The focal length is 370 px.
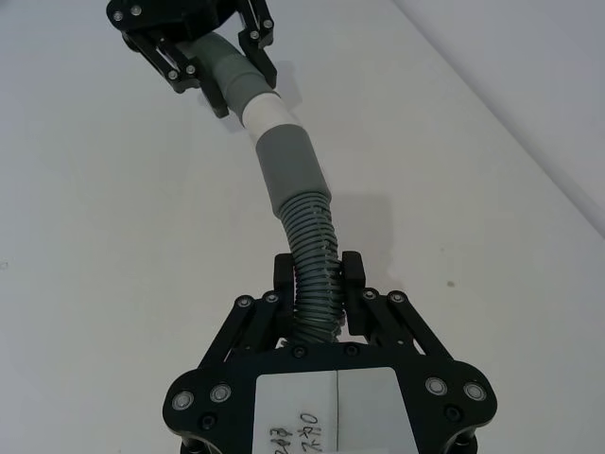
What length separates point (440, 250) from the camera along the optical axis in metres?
0.304

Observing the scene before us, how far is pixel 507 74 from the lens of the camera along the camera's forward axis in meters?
0.367

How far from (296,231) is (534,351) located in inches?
8.56

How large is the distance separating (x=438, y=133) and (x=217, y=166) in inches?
8.46

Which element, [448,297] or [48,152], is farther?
[48,152]

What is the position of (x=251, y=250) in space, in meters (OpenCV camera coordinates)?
(-0.042, 0.019, 0.298)

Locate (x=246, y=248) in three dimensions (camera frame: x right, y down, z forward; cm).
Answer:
(-4.7, 1.7, 29.8)

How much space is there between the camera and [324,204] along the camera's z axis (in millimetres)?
176

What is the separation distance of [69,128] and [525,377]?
0.436 m

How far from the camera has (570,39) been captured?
0.308 metres

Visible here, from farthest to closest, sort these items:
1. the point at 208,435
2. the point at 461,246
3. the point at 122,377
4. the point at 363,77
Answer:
the point at 363,77 → the point at 461,246 → the point at 122,377 → the point at 208,435

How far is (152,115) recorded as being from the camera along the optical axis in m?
0.355

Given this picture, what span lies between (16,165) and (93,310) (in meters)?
0.163

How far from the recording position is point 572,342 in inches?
10.77

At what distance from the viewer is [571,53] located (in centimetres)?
31.1

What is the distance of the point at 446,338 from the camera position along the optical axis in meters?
0.270

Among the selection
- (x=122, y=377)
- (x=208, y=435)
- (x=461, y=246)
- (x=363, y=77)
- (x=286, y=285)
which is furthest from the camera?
(x=363, y=77)

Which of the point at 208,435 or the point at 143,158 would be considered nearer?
the point at 208,435

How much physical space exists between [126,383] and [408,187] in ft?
0.886

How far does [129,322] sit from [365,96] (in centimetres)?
30.0

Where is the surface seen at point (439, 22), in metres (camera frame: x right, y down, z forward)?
(0.151, -0.230, 0.414)

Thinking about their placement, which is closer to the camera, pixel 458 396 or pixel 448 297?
pixel 458 396

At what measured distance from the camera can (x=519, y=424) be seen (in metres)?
0.245
